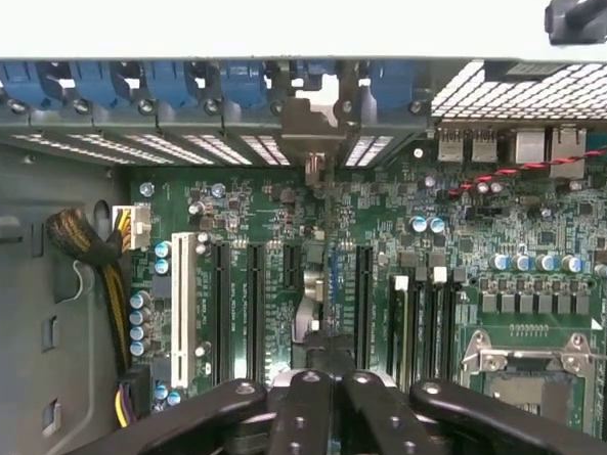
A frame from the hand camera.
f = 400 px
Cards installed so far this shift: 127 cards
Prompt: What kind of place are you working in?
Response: I am working inside an open metal computer case.

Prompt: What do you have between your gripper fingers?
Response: I seem to be holding a thin card seen edge-on, with a metal bracket at its far end.

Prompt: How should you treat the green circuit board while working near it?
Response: Gently, without pressing on its components.

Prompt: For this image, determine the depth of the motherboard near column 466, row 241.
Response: approximately 22.7 centimetres

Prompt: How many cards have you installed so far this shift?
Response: 127 cards

